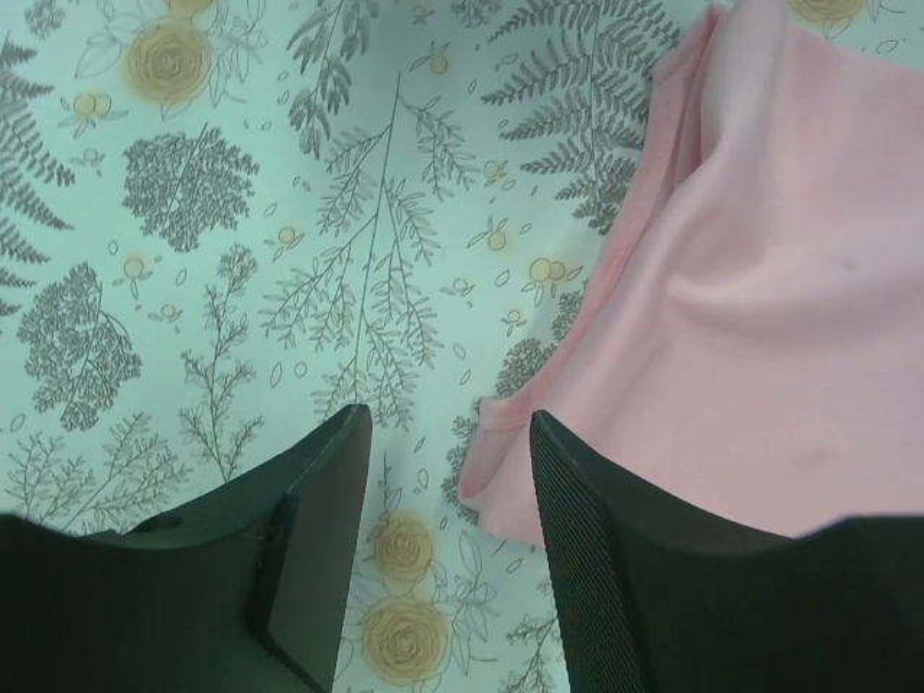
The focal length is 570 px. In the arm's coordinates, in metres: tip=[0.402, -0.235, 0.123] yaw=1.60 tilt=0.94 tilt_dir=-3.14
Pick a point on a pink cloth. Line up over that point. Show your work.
Pink cloth: at (739, 361)
Spot straight below the gripper: (439, 405)
Gap right in the image ≈ 0.124 m
Gap up in the image ≈ 0.019 m
Image right, in the arm's axes = (cos(yaw), sin(yaw)) = (cos(1.60), sin(1.60)) = (-0.029, 1.000)
Image up, in the arm's axes = (-sin(yaw), cos(yaw)) = (-1.000, -0.029)
Move = gap right * image right + gap up * image up = 0.124 * (-0.029, 1.000) + 0.019 * (-1.000, -0.029) = (-0.023, 0.123) m
Goal = tip + move = (0.402, -0.235) + (-0.023, 0.123) = (0.379, -0.112) m
Distance to move = sqrt((-0.023)^2 + 0.123^2) = 0.125 m
Lined up to begin with (within 0.02 m)? 0.125 >= 0.02, so no
